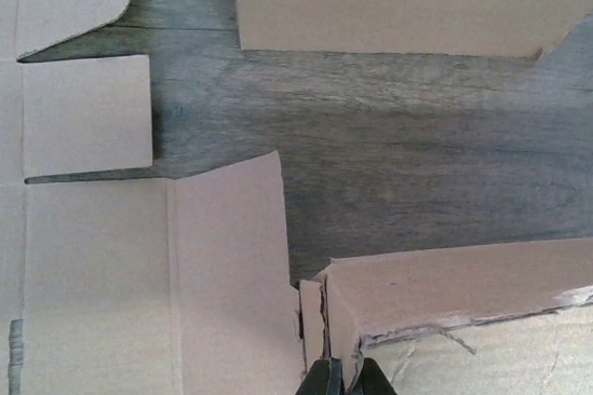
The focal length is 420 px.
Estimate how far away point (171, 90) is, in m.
0.214
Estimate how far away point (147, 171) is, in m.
0.203
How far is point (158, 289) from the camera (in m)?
0.190
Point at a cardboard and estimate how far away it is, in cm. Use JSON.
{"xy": [469, 11], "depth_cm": 21.4}
